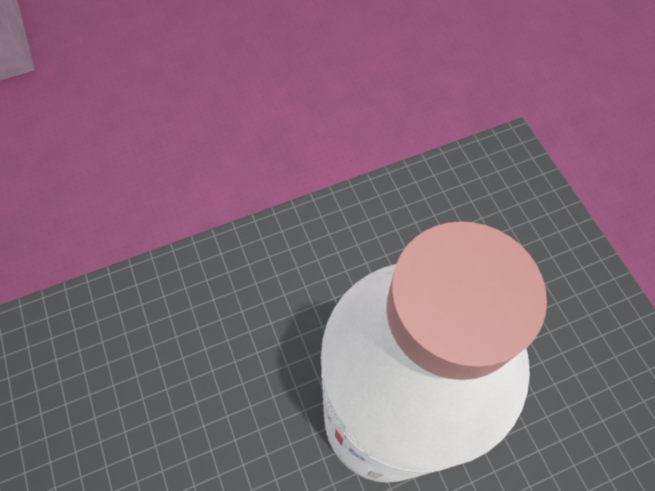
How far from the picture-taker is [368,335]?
0.445 feet

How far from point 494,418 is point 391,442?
0.088 feet

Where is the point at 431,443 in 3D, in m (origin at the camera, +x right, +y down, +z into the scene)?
(0.026, 0.050, 0.140)

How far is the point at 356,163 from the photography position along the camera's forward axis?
109.4 cm

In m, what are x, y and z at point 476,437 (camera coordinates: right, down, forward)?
(0.038, 0.049, 0.141)

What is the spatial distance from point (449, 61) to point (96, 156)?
761mm

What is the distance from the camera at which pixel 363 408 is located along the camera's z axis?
143mm

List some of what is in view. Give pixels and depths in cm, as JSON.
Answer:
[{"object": "bottle", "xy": [449, 331], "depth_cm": 10.5}]

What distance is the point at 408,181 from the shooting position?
1.093 ft

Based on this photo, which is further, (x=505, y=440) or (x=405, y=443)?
(x=505, y=440)

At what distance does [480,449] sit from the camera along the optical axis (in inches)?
5.76

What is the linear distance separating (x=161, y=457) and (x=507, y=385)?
195 millimetres

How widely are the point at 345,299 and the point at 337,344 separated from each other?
1.6cm

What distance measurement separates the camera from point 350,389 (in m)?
0.14

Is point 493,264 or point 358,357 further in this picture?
point 358,357

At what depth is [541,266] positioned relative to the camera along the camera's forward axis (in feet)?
1.02

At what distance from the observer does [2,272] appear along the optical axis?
999 millimetres

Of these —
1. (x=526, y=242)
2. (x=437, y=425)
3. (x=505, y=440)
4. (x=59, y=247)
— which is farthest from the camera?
(x=59, y=247)
